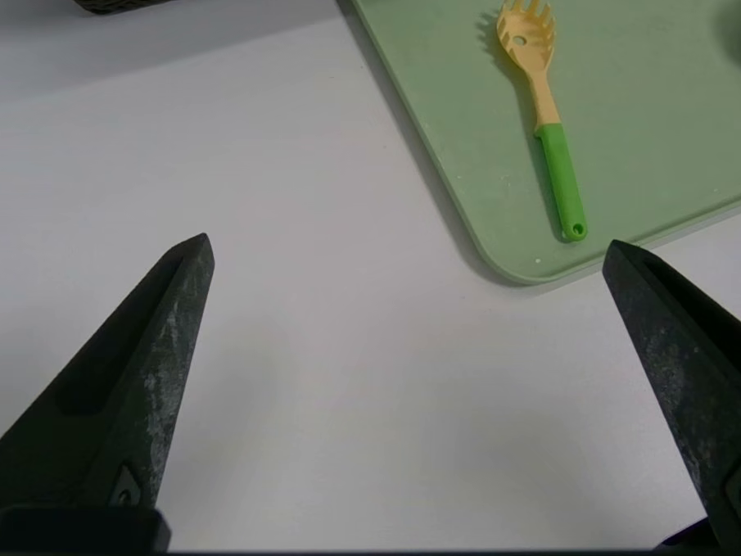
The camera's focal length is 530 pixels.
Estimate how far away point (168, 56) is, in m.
0.34
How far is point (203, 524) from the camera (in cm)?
25.1
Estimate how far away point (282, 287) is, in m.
0.29
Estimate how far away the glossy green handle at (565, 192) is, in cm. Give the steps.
Actual span ≈ 7.6 cm
Edges: (548, 124), (577, 240)
Span in the image = √((577 - 548)² + (240 - 124)²) = 120 px
Distance = focal length × actual span / span in the image = 530 × 7.6 / 120 = 33.6 cm
